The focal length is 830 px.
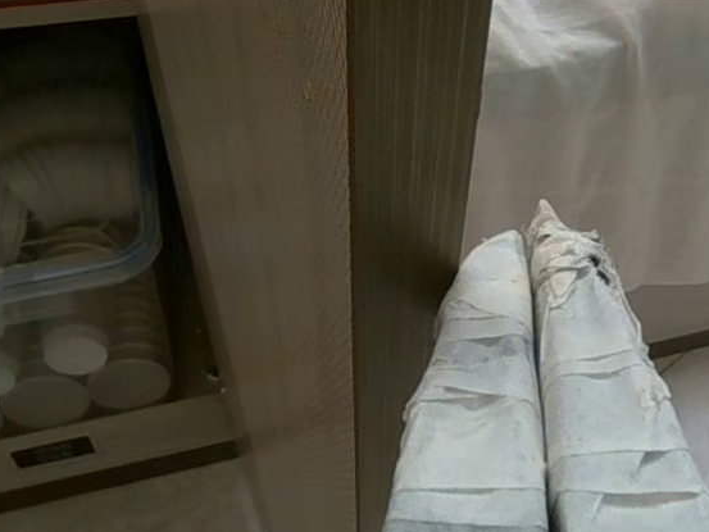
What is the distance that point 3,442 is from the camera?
82.1 cm

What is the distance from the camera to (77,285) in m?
0.709

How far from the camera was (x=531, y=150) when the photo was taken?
2.238 ft

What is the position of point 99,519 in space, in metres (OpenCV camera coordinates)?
(-0.263, 0.267, 0.889)

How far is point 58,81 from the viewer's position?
0.906 m

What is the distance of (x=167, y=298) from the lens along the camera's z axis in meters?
0.872

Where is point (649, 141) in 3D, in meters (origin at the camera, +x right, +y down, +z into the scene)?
(0.261, -0.110, 0.704)

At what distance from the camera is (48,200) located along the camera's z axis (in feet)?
2.664

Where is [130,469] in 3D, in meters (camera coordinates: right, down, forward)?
(-0.238, 0.221, 0.914)

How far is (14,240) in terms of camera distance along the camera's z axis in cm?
79.0

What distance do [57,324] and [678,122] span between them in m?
0.580

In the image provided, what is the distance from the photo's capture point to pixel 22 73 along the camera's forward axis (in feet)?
3.010

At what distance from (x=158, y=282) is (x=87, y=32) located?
31.5 centimetres

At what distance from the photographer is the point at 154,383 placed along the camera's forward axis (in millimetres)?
862
